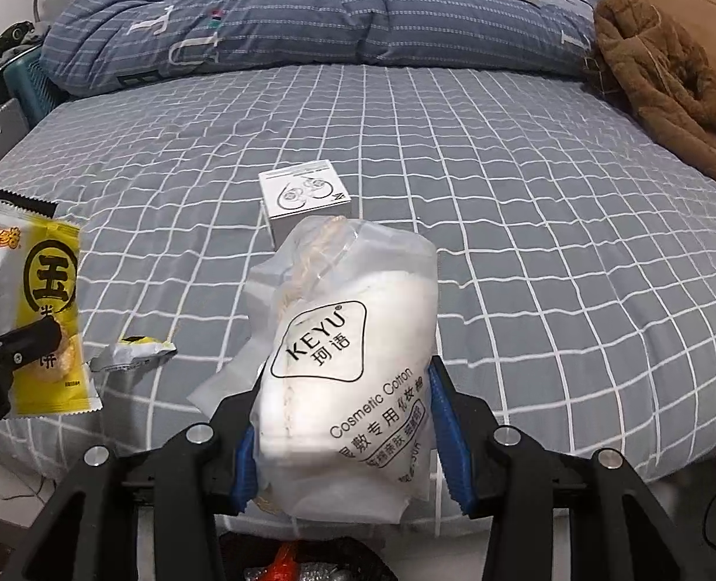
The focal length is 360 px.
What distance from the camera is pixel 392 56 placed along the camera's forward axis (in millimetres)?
690

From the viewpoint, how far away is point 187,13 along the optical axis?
61.1cm

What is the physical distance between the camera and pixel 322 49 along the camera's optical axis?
0.68m

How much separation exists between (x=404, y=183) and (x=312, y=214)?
0.421 feet

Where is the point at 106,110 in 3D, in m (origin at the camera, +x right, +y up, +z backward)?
(-0.630, 0.443, -0.653)

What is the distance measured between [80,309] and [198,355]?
150 millimetres

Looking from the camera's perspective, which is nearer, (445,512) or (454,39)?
(445,512)

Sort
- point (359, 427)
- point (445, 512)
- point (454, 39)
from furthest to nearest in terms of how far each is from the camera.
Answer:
point (454, 39) > point (445, 512) > point (359, 427)

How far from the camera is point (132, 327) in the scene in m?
0.25

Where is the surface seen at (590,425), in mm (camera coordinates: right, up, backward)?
(163, -97, -202)

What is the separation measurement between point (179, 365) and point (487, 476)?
0.22 metres

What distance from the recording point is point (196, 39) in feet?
2.12

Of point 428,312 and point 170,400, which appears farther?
point 170,400

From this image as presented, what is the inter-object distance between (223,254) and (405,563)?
0.28 metres

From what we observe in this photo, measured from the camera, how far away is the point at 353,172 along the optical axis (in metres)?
0.38

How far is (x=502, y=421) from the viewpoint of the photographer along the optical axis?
0.21m

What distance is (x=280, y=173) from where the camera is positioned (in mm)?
315

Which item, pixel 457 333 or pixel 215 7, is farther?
pixel 215 7

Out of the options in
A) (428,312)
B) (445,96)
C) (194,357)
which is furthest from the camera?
(445,96)

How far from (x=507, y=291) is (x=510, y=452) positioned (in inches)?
8.92

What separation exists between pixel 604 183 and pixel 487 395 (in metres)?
0.35

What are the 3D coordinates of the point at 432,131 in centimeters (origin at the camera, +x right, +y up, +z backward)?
(10.4, 22.0, -46.0)

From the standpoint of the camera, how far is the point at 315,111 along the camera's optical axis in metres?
0.52
